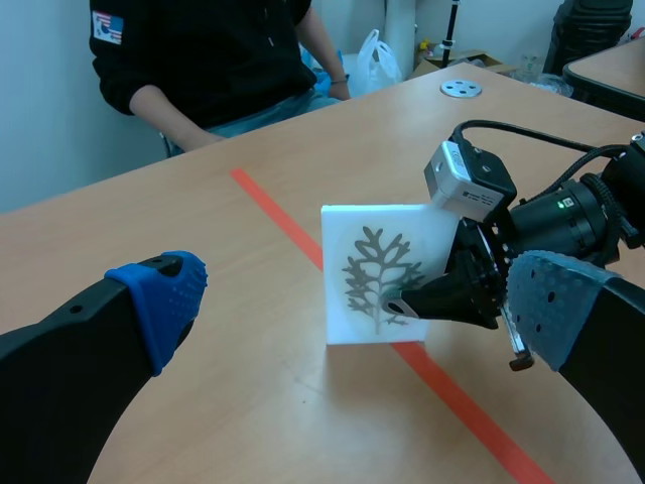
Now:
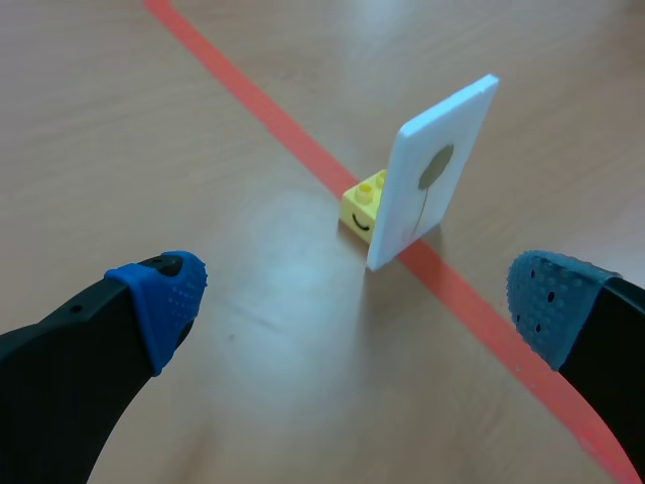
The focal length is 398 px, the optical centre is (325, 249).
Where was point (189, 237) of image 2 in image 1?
[281, 344]
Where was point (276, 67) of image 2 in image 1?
hidden
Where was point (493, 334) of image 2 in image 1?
[455, 400]
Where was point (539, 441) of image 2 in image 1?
[476, 462]
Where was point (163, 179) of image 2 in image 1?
[265, 309]
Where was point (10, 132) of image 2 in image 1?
hidden
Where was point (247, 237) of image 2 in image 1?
[312, 343]
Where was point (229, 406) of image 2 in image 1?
[305, 437]
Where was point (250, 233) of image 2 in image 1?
[314, 341]
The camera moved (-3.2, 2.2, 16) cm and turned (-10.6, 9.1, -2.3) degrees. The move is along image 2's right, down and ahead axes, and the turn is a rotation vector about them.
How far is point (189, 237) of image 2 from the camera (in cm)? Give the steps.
In image 1: (281, 344)
Lens distortion: small
With the camera's turn undone = (281, 344) rotated by (10.6, -9.1, 2.3) degrees = (215, 267)
Parallax in y = 267 - 237 = 30 px
Pixels from centre = 267 - 249 = 18 px
Depth = (focal length × move down - pixels from centre × move ahead) / parallax = (398 × 2.2 - 18 × 16) / 30 = (875.6 - 288) / 30 = 587.6 / 30 = 19.6 cm
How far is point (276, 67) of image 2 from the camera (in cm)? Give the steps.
In image 1: hidden, so can't triangulate
Estimated depth ≈ 29.8 cm
